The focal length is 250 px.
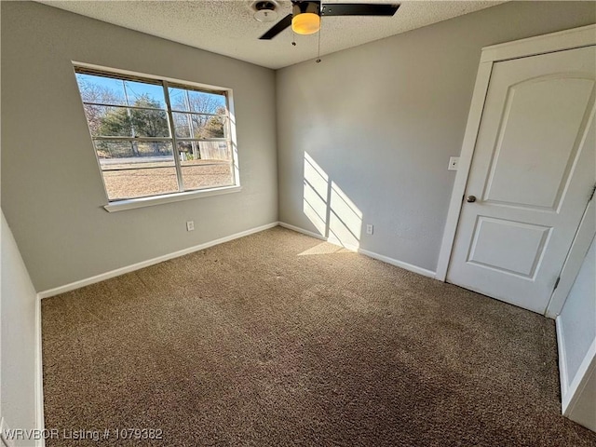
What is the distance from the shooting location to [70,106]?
2.07 meters

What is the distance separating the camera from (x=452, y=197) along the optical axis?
7.54 feet

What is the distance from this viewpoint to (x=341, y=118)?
2930 mm

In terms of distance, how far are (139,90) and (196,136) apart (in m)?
0.70

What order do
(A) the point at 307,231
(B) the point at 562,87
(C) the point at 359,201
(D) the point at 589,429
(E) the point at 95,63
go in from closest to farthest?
(D) the point at 589,429 < (B) the point at 562,87 < (E) the point at 95,63 < (C) the point at 359,201 < (A) the point at 307,231

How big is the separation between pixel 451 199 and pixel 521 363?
1339 millimetres

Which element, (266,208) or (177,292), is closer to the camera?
(177,292)

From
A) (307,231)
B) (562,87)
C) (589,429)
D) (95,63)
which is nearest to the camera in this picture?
(589,429)

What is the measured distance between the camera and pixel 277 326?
191 cm

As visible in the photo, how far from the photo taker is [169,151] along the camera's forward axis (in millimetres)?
2822

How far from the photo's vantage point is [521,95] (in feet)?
6.03

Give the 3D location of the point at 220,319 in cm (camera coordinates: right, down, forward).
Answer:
(-63, 78, 198)

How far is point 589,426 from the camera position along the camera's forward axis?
1221mm

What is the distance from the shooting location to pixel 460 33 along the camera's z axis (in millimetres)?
2002

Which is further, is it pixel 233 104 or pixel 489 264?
pixel 233 104

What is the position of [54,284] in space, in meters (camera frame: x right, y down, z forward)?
(-2.23, 0.56, 2.25)

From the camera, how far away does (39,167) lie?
2016 millimetres

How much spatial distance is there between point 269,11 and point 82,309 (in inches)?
110

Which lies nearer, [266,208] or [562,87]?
[562,87]

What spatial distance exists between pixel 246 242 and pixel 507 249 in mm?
2890

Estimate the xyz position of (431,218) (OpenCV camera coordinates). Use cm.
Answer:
(135, -5, 248)

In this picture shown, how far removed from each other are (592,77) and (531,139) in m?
0.43

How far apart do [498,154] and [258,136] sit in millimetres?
2764
